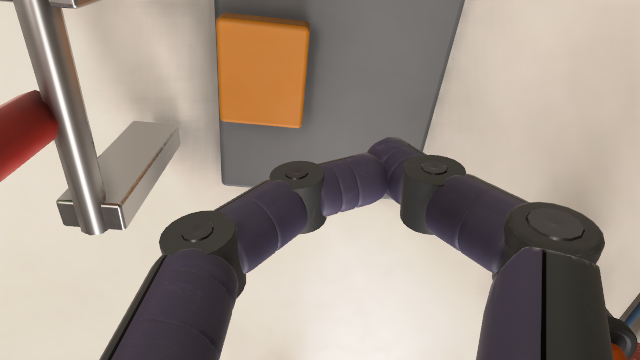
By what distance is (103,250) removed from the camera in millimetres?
340

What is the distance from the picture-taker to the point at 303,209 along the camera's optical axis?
0.107 meters

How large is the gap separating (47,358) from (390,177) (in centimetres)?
48.4

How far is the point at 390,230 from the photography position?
1.077 feet

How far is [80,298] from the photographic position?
37.3 centimetres

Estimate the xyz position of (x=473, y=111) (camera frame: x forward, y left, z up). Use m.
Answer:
(0.270, -0.106, 0.047)

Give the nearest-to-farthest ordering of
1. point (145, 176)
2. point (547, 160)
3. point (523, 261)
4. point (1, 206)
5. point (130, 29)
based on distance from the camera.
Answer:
point (523, 261) < point (145, 176) < point (130, 29) < point (547, 160) < point (1, 206)

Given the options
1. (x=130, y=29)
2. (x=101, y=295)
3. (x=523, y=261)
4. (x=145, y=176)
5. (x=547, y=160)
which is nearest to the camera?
(x=523, y=261)

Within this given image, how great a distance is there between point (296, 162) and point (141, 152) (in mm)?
139

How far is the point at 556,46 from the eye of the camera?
247 mm

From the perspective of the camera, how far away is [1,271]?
1.161ft

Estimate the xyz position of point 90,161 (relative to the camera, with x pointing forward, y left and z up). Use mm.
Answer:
(168, 99, 8)

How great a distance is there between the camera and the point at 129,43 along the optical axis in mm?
245

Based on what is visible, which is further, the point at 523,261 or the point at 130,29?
the point at 130,29

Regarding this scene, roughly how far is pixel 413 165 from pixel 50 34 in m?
0.132

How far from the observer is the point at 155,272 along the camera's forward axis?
8.1 centimetres

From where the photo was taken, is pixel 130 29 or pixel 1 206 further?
pixel 1 206

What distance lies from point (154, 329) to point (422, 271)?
31.7 centimetres

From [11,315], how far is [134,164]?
30.7 cm

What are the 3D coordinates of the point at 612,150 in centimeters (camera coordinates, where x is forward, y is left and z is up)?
(28.7, -21.5, 2.2)

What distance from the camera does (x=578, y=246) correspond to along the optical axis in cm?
7.9

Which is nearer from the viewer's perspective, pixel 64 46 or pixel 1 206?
pixel 64 46

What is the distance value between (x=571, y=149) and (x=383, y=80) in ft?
0.518
